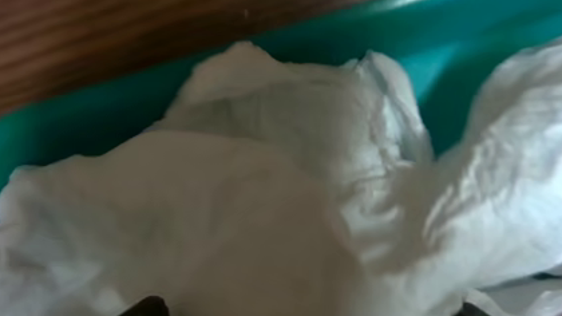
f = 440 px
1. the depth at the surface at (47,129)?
Estimated at 4.3 in.
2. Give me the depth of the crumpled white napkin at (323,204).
Roughly 3.6 in.
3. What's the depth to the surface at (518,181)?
About 3.1 in from the camera.
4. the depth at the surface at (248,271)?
Somewhere near 3.6 in.
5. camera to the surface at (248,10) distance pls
Roughly 4.2 in from the viewpoint.
